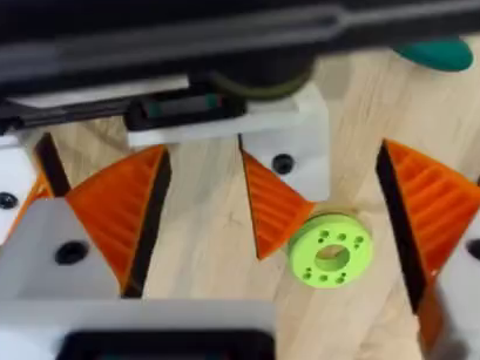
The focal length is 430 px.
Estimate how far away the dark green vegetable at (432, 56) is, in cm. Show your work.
True span ≈ 5.2 cm
Edge pixels: (409, 59), (472, 52)
Span in the image = √((472 − 409)² + (59 − 52)²) = 63 px
Depth = focal length × true span / span in the image = 430 × 5.2 / 63 = 35.5 cm
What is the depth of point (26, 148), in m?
0.208
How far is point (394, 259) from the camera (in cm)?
48.9
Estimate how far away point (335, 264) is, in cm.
46.3
